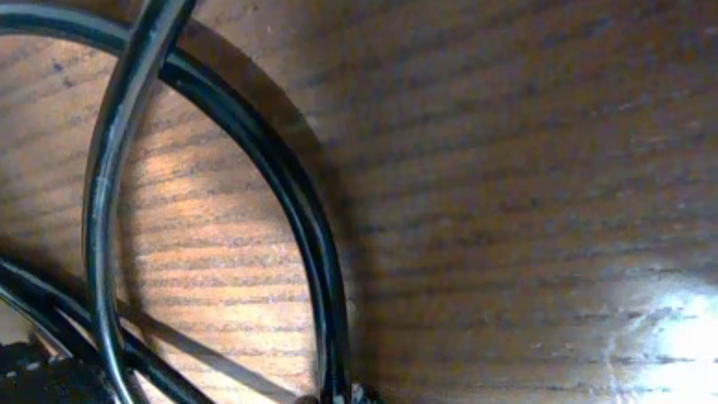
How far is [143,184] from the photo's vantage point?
0.09 m

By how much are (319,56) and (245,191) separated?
0.02 meters

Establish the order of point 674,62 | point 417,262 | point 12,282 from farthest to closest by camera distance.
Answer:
point 12,282 → point 417,262 → point 674,62

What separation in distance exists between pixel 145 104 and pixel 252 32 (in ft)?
0.07

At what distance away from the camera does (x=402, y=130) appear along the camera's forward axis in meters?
0.06

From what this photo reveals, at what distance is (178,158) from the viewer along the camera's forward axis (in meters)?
0.08

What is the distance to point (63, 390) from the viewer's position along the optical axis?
10.7cm

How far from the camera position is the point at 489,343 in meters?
0.07

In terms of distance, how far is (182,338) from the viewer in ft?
0.34

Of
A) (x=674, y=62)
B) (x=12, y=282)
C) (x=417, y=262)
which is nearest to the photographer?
(x=674, y=62)

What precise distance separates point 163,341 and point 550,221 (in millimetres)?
74

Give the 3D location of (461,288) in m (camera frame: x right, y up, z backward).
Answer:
(0.012, -0.010, -0.071)

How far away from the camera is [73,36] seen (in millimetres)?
74

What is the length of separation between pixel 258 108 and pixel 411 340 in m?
0.04

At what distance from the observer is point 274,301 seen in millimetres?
87

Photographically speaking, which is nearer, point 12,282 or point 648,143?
point 648,143

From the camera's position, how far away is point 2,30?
0.258 feet

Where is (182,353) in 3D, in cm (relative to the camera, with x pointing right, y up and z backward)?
(-3.2, -2.7, -10.5)

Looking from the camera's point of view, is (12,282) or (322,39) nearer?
(322,39)

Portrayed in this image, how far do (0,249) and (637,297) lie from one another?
111mm

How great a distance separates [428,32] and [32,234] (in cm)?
8.4

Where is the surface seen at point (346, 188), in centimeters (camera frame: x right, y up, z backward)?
(-0.2, 0.2, -7.1)

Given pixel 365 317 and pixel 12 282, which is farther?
pixel 12 282
